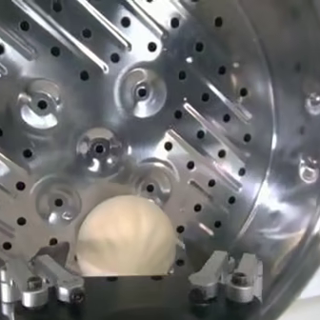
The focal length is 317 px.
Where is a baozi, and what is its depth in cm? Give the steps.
Pixel: (125, 238)
Edges: (77, 235), (177, 235)
Span in the image = 177 − 77 = 100 px
Actual span ≈ 7.9 cm
Distance from the camera = focal length × actual span ÷ span in the image = 317 × 7.9 ÷ 100 = 25.0 cm
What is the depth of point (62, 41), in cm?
21.5
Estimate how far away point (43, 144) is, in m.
0.229
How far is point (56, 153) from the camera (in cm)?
23.2
